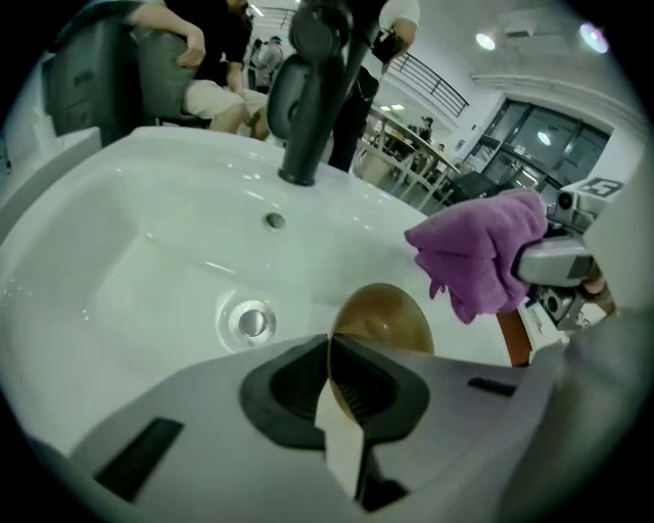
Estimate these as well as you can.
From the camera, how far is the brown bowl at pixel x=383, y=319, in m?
~0.141 m
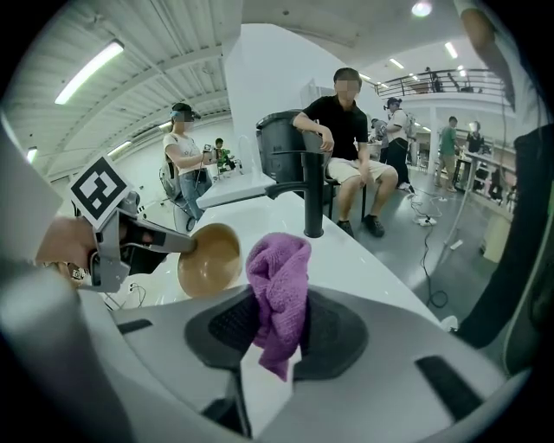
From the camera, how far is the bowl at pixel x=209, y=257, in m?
~0.196 m
